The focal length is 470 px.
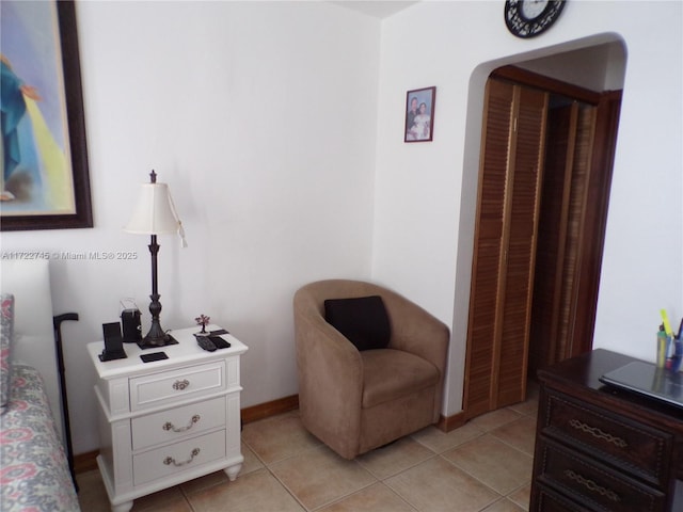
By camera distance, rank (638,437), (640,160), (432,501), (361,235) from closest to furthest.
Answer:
(638,437), (640,160), (432,501), (361,235)

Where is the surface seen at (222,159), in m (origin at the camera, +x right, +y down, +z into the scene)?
(-0.61, -0.49, 2.40)

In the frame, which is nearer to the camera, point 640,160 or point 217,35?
point 640,160

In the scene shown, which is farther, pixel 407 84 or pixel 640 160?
pixel 407 84

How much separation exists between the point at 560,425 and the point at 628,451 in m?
0.21

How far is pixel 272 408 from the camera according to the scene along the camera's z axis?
2787 mm

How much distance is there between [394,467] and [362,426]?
0.30 metres

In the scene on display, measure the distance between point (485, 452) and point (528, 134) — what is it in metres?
1.77

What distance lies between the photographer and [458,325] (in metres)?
2.59

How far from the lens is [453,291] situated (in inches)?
99.8

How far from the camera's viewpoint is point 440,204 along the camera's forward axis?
2.57m

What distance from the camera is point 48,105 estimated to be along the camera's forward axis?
76.2 inches

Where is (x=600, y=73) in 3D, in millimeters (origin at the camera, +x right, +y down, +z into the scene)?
(1688, -1194, 3072)

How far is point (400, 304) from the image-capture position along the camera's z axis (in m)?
2.75

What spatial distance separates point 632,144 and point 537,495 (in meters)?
1.33

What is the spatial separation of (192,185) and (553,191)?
2.34 m

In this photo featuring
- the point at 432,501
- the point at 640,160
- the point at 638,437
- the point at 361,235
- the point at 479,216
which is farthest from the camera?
the point at 361,235

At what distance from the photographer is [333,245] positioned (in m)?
2.89

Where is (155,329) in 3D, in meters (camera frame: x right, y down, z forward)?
(-0.81, 0.32, 2.05)

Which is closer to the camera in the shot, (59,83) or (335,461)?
(59,83)

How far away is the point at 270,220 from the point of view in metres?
2.62

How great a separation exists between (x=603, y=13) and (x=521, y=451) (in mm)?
2075

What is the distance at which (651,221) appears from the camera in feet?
5.66
